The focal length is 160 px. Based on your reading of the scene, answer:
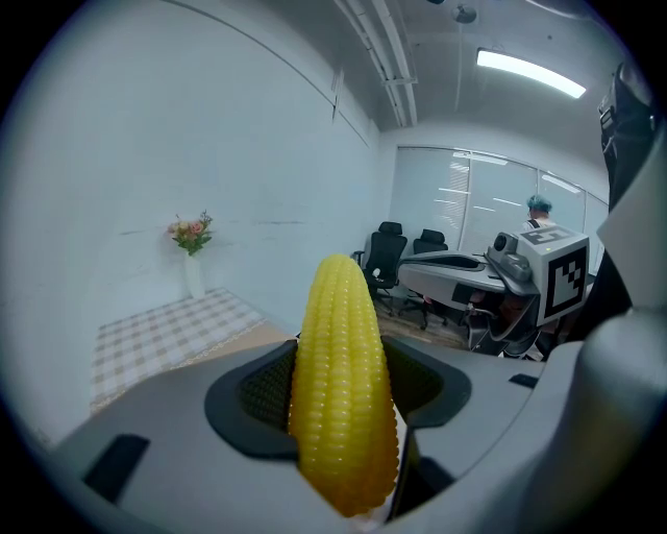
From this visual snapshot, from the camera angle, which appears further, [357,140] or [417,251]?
[417,251]

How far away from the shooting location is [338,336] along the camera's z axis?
7.4cm

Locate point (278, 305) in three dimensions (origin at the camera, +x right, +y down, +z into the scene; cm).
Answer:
(-38.7, 26.8, 103.5)

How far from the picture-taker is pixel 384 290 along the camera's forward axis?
219.0 centimetres

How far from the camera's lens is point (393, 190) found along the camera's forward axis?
2.035 metres

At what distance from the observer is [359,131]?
1355mm

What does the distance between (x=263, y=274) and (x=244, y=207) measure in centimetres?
39.0

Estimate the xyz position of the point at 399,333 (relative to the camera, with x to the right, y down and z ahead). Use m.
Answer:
(0.675, 0.708, 1.529)

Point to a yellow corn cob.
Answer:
(343, 395)

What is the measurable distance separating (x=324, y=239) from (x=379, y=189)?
4.470 feet

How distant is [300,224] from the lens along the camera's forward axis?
1042 millimetres

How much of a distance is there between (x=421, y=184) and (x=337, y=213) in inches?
54.17

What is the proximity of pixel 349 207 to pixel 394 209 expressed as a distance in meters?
0.895

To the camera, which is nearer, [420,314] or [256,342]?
[256,342]

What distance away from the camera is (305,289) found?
4.129ft

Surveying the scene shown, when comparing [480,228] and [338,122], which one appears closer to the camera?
[338,122]

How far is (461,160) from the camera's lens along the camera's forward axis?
1.506 metres

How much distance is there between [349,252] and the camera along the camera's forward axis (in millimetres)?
1804
